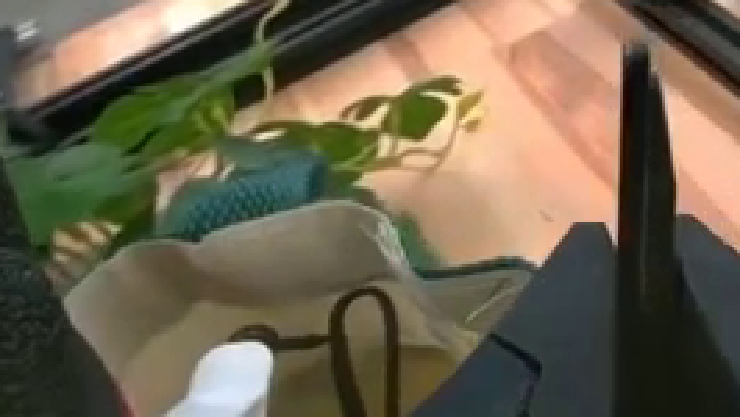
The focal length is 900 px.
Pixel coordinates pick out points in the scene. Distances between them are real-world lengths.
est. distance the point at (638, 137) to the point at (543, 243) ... 10 inches
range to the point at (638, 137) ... 3 inches
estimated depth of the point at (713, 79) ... 14 inches
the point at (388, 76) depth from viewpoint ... 18 inches
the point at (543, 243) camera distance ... 13 inches
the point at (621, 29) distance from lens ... 16 inches
